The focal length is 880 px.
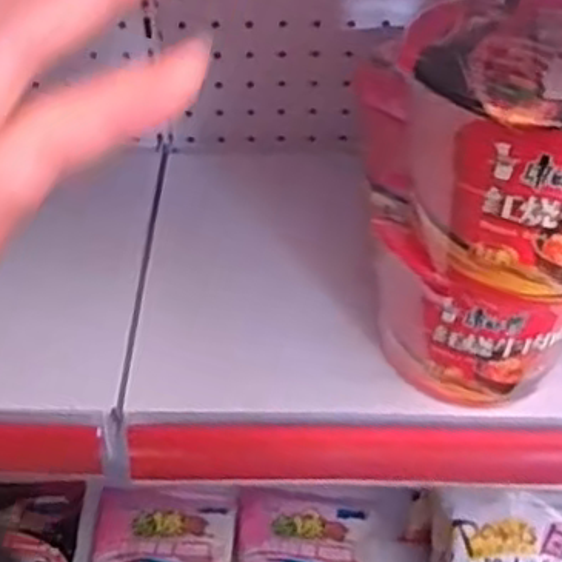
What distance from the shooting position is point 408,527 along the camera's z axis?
78.4cm

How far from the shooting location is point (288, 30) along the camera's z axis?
0.652 m

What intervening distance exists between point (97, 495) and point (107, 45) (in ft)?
1.368

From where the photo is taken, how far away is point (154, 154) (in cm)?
70.9

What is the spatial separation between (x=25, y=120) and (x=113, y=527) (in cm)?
67.8

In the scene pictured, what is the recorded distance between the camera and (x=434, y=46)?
0.397 meters

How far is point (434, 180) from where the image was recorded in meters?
0.428

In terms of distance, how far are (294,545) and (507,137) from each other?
0.531 meters

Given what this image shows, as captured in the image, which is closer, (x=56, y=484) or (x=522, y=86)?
(x=522, y=86)

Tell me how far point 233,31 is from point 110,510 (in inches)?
17.63

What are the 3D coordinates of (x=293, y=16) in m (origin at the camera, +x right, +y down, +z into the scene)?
(0.009, -0.191, 0.645)

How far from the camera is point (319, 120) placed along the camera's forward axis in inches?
27.96

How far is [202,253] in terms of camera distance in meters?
0.602

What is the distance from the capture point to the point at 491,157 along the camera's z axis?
371 mm

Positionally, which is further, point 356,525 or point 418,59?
point 356,525

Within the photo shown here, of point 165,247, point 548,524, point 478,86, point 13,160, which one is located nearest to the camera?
point 13,160

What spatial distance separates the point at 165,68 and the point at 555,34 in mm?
276

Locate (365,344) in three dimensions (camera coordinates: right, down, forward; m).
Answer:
(0.057, 0.043, 0.593)

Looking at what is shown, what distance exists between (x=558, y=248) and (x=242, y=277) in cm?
25.7

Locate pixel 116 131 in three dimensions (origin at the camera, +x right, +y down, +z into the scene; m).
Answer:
(-0.036, -0.032, 0.191)

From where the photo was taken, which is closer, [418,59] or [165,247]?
[418,59]

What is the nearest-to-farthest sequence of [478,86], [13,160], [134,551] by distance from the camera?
[13,160]
[478,86]
[134,551]

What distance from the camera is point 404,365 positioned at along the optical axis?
0.522 m
